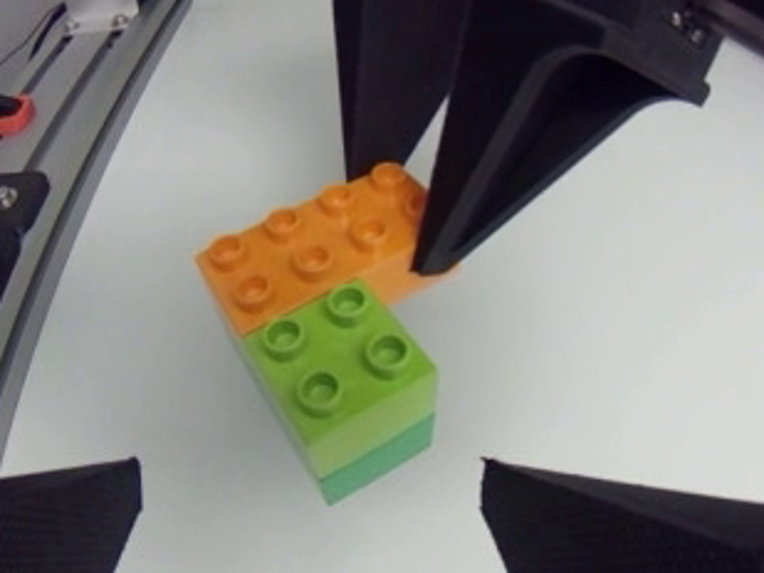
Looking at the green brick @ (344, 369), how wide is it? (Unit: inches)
Just about 1.2 inches.

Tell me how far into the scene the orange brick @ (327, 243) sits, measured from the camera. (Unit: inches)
It's 5.6 inches away.

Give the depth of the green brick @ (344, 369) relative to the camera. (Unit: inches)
It's roughly 4.7 inches from the lens.

